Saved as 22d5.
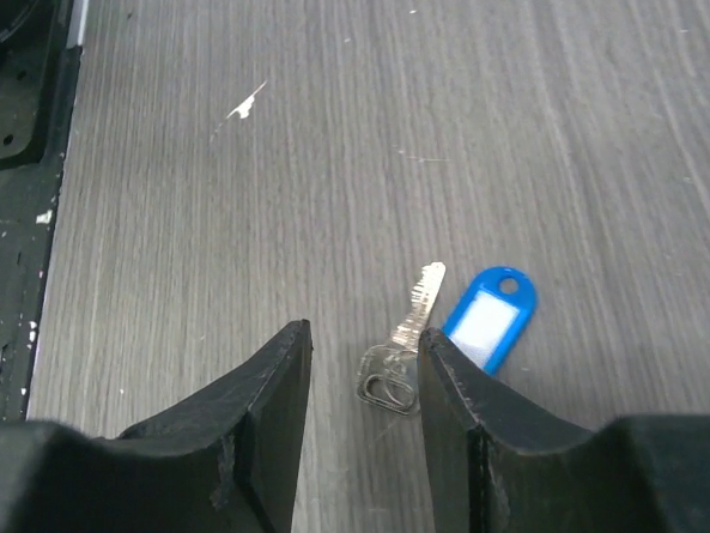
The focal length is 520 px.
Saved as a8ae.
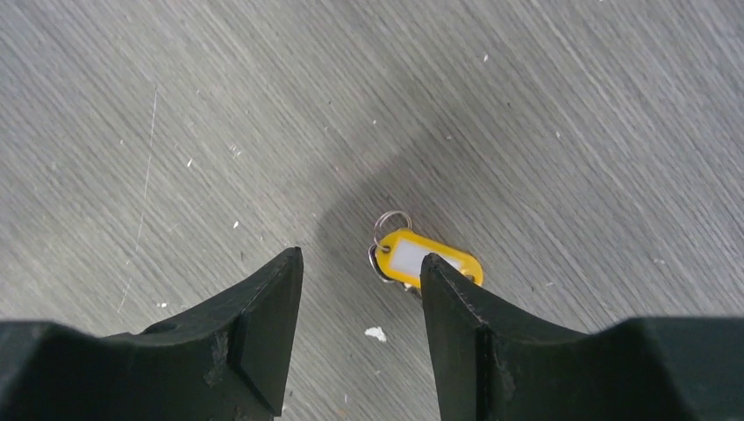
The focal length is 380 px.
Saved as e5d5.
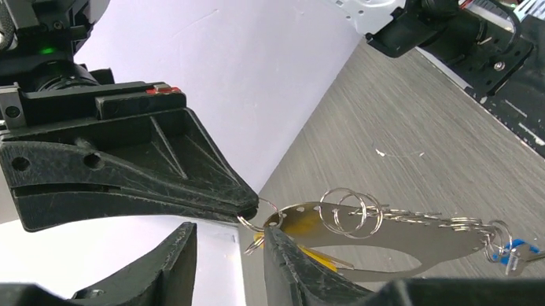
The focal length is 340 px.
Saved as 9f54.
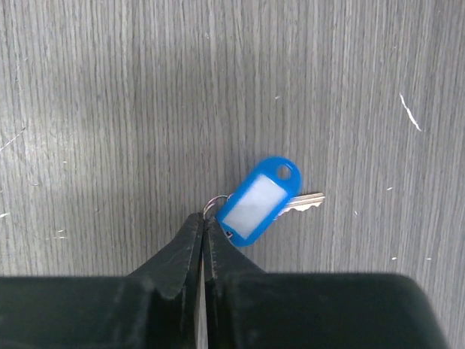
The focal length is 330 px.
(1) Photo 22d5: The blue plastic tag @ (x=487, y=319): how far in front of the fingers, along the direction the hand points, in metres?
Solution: 0.012
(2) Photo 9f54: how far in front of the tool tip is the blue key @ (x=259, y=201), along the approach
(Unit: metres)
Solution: 0.006
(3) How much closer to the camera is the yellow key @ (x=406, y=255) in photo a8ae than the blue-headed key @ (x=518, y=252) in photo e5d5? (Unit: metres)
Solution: 0.188
